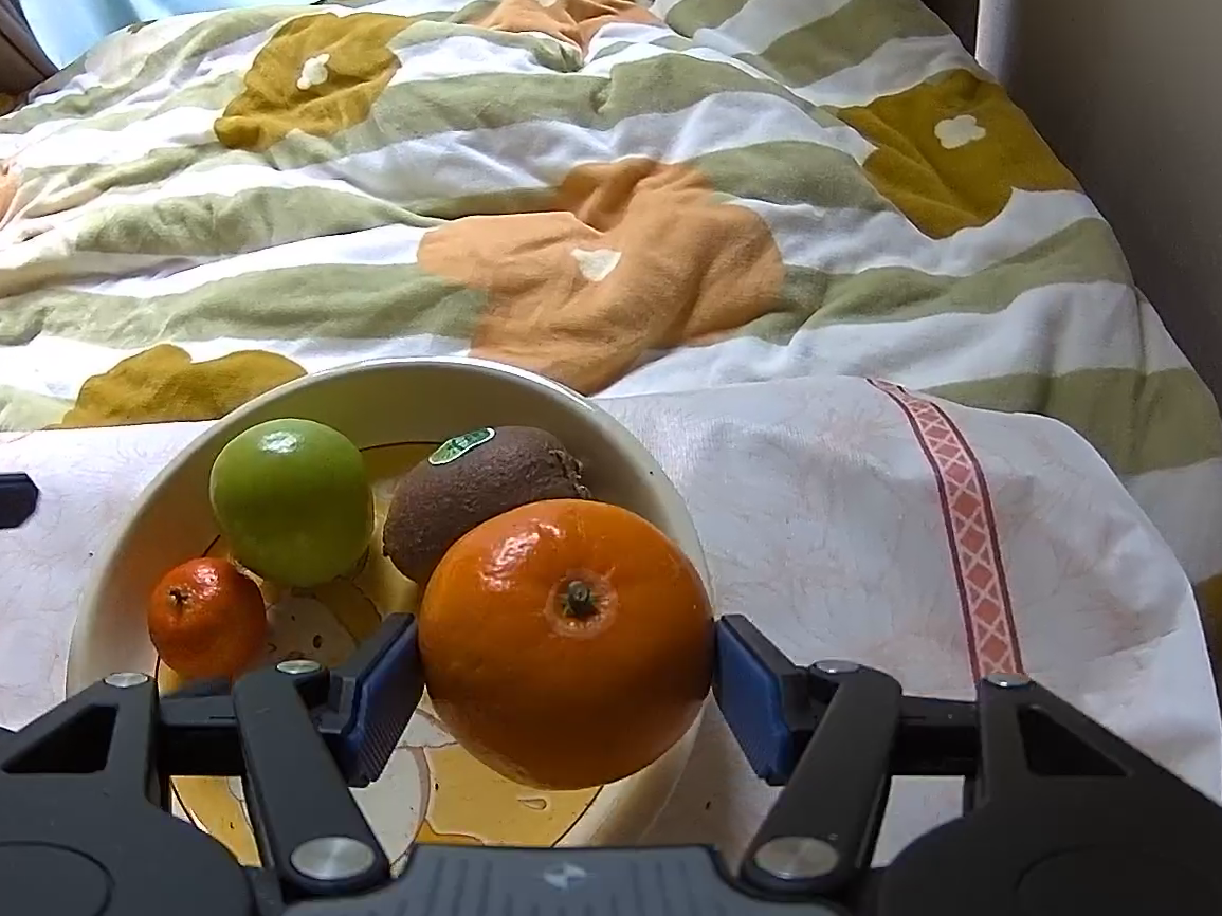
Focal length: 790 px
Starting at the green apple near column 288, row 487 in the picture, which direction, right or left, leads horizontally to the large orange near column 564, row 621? Right
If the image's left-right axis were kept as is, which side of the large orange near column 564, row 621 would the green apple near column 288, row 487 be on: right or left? Left
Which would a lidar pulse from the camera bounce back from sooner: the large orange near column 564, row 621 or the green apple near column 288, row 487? The large orange
